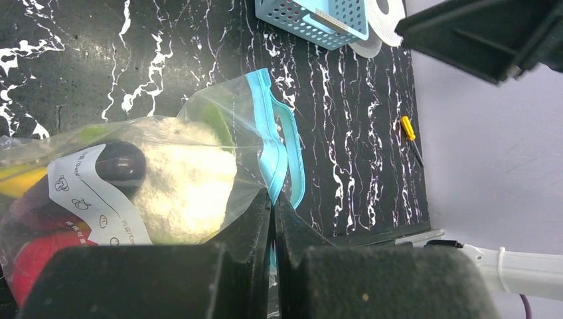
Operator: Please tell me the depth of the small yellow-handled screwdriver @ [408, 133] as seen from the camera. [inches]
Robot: Approx. 29.0 in.
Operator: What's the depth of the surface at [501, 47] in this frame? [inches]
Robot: Approx. 8.4 in.
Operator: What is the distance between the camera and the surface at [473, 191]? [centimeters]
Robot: Approx. 74.8 cm.
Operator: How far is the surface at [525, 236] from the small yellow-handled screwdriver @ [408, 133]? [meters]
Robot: Approx. 0.355 m.
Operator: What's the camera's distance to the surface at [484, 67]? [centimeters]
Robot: Approx. 22.5 cm.
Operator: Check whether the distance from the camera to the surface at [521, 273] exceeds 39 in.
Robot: No.
